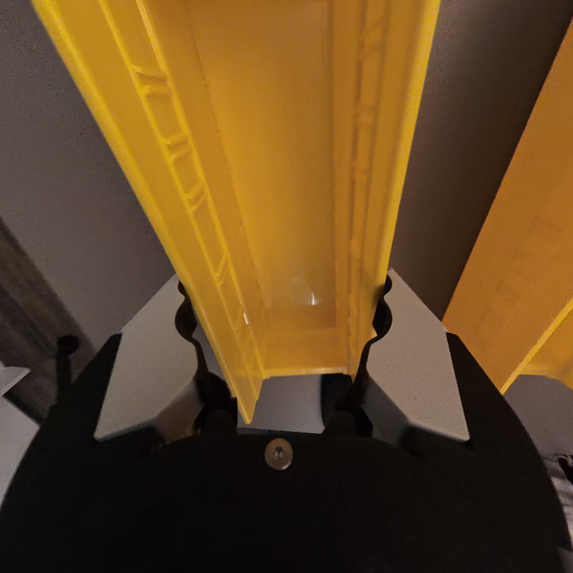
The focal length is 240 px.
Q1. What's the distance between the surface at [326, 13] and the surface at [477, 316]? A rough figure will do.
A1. ~23 centimeters.

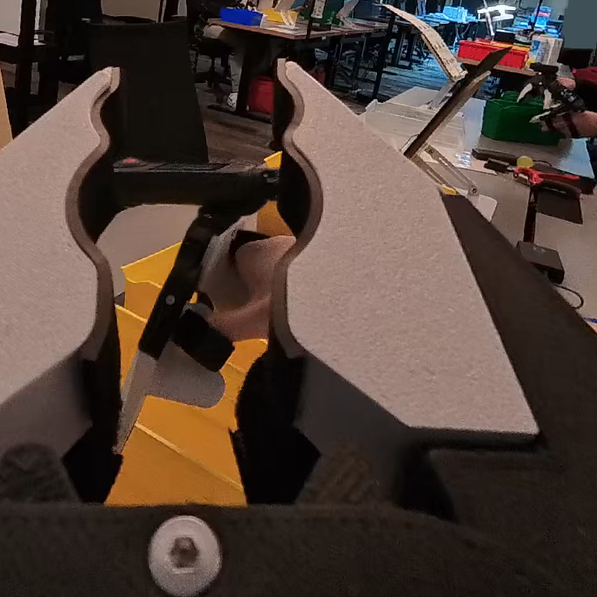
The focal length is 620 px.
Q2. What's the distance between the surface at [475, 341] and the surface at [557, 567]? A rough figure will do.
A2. ~2 centimeters.

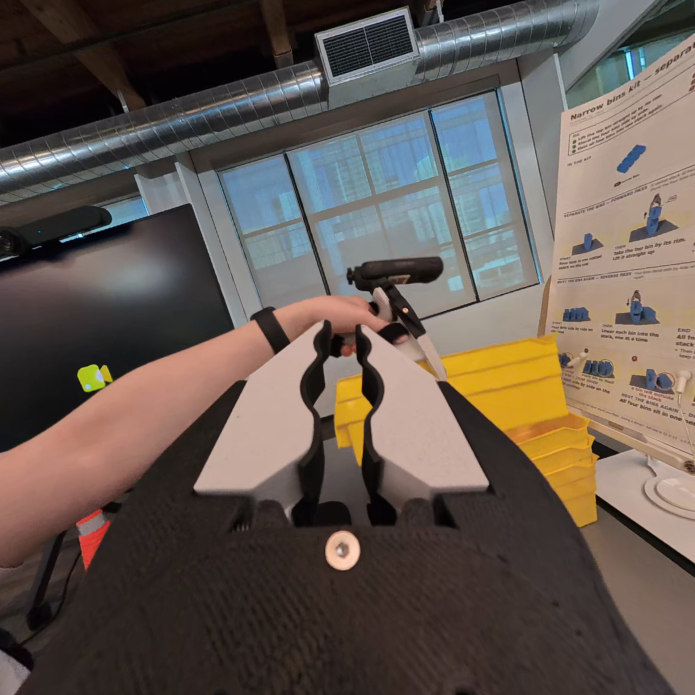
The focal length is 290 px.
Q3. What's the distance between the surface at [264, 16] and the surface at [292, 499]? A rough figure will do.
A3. ~306 centimeters.

